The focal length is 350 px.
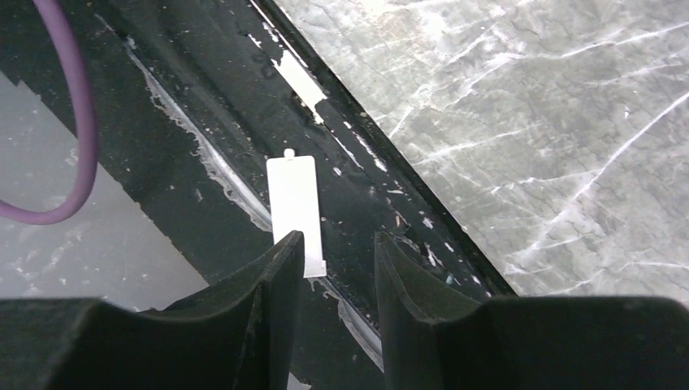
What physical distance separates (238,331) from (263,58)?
144 millimetres

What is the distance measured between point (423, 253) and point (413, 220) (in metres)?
0.018

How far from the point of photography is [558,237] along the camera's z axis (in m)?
0.172

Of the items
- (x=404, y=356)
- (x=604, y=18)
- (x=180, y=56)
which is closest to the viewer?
(x=404, y=356)

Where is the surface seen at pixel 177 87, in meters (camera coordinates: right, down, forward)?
(-0.089, -0.054, 0.179)

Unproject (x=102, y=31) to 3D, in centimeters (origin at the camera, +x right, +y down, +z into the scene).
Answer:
(-12.5, -8.1, 17.5)

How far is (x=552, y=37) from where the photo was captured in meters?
0.155

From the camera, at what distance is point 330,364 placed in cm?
19.5

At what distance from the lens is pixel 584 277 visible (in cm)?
17.4

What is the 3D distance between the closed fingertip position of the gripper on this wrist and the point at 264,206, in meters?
0.054

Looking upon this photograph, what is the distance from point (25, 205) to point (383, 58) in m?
0.218

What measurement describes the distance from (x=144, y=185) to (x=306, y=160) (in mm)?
91

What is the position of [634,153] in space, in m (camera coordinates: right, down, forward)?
(0.130, -0.018, 0.160)

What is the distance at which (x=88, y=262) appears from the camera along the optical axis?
0.203 metres

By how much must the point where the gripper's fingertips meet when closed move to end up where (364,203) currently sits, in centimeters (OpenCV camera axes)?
(1.3, -1.3, 3.1)

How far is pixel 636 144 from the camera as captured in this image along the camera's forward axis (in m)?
0.159

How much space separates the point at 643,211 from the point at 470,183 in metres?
0.081

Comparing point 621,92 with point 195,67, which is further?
point 195,67

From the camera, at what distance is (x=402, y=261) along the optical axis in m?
0.105

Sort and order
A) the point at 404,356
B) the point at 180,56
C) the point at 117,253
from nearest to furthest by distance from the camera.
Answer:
the point at 404,356 → the point at 180,56 → the point at 117,253

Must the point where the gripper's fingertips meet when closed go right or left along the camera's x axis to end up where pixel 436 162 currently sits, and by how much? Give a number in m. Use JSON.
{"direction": "right", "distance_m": 0.048}

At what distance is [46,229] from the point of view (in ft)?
0.665

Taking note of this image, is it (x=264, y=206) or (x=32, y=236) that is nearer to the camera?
(x=264, y=206)

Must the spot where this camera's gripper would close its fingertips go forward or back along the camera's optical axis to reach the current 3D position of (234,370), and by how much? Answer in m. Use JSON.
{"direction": "back", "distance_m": 0.086}

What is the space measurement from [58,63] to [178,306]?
0.594ft

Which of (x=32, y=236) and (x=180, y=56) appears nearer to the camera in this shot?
(x=180, y=56)

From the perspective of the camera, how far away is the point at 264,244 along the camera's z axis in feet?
0.611
